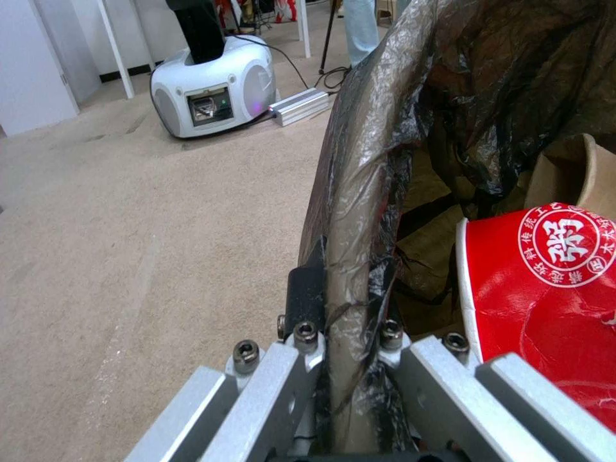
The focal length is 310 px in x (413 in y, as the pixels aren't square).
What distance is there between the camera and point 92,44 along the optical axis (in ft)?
7.177

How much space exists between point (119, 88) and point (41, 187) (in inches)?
44.49

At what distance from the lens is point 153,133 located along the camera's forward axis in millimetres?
1383

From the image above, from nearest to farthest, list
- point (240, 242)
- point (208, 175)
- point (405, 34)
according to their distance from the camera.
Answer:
point (405, 34) < point (240, 242) < point (208, 175)

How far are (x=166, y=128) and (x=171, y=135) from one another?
30 mm

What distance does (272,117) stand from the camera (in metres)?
1.284

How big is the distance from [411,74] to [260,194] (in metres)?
0.788

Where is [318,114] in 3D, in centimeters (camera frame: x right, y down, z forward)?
(4.9, -35.8, 127.2)

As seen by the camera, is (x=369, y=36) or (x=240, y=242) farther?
(x=369, y=36)

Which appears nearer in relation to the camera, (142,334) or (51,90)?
(142,334)

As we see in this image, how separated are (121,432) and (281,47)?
2.150 m

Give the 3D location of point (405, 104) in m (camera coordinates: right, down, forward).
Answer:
(0.046, -0.044, 0.144)

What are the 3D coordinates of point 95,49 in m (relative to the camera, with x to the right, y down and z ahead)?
(-1.501, -0.972, 2.207)

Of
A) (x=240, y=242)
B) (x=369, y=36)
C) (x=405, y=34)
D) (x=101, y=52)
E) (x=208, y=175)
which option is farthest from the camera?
(x=101, y=52)

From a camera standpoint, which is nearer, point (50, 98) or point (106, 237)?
point (106, 237)

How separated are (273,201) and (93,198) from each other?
0.653m

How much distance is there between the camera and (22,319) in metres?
0.662

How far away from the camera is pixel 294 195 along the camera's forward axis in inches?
34.88

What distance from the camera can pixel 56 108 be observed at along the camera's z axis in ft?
5.843

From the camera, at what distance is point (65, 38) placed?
1938 millimetres

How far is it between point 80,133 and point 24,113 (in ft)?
1.569

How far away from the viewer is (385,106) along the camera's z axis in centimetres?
13.7

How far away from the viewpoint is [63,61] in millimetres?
1887
